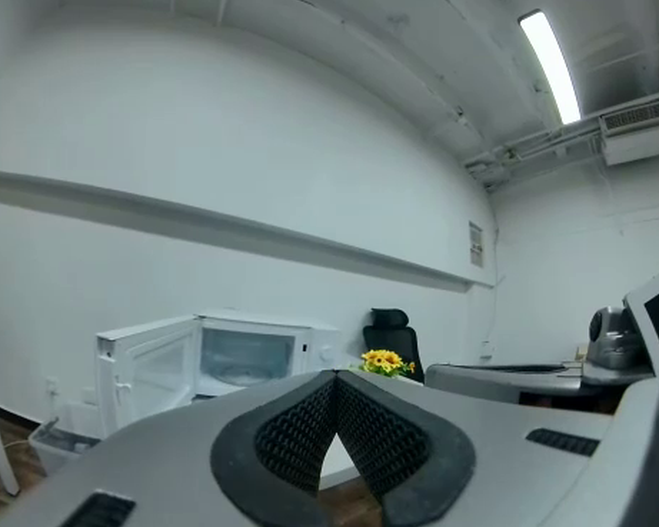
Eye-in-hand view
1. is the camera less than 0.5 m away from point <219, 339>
No.
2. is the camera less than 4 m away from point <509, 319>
Yes.
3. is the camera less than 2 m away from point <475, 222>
No.
